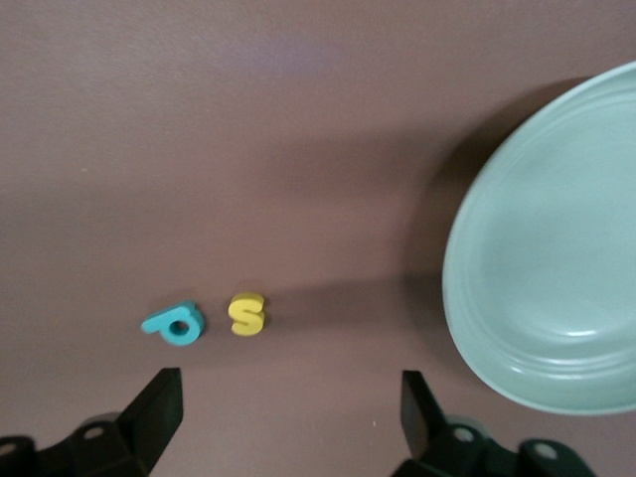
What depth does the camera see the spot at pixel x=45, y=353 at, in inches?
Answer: 9.5 inches.
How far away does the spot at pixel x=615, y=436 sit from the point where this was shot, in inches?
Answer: 10.8 inches.
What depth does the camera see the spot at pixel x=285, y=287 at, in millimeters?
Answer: 227 millimeters.
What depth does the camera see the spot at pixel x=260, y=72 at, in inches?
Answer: 7.3 inches.
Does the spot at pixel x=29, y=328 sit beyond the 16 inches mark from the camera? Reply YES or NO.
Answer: NO.
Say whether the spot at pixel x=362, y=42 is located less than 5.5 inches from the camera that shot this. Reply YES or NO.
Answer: NO.
